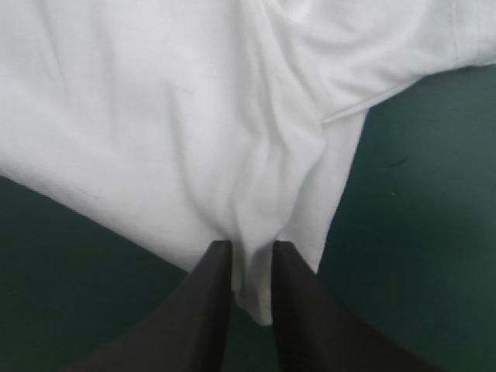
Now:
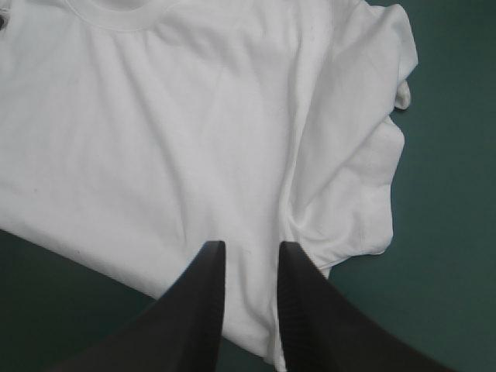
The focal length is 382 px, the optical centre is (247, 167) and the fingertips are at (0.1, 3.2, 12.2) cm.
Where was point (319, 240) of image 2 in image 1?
[346, 42]
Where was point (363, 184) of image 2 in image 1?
out of view
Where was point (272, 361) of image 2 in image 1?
[243, 304]
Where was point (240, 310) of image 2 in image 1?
[180, 209]
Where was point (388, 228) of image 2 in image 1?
out of view
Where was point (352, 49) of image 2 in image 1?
out of view
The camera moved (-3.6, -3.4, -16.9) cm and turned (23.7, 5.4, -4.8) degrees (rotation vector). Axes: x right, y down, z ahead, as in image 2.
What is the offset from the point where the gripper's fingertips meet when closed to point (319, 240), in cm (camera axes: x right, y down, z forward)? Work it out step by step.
Match in image 1: (346, 42)
Lens distortion: too large to triangulate
Depth ≈ 29.4 cm
Right of the camera = (x − centre x) × depth / focal length = (319 − 247) × 29.4 / 382 = 5.5 cm
Down from the camera = (y − centre y) × depth / focal length = (240 − 167) × 29.4 / 382 = 5.6 cm
Offset = (right, down, depth) − fingertips = (5.5, 5.6, 29.4) − (0.1, 3.2, 12.2) = (5.4, 2.4, 17.2) cm
Would the fingertips close on that exact spot? no
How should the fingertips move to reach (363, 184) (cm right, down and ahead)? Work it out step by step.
Match in image 1: out of view, so can't triangulate
Depth ≈ 30.2 cm
Right of the camera = (x − centre x) × depth / focal length = (363 − 247) × 30.2 / 382 = 9.2 cm
Down from the camera = (y − centre y) × depth / focal length = (184 − 167) × 30.2 / 382 = 1.3 cm
Offset = (right, down, depth) − fingertips = (9.2, 1.3, 30.2) − (0.1, 3.2, 12.2) = (9.1, -1.9, 18.0) cm
Would the fingertips close on that exact spot? no
